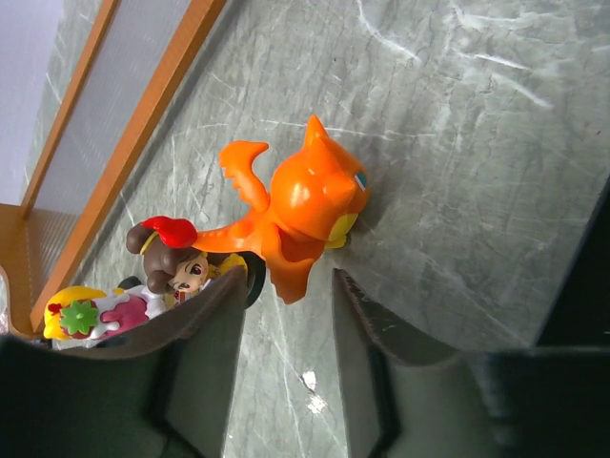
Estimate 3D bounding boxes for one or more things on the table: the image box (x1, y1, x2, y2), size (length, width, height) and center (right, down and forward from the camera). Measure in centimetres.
- orange dragon toy: [142, 116, 370, 303]; [6.8, 6.4, 6.0]; [-1.0, -1.2, 15.7] cm

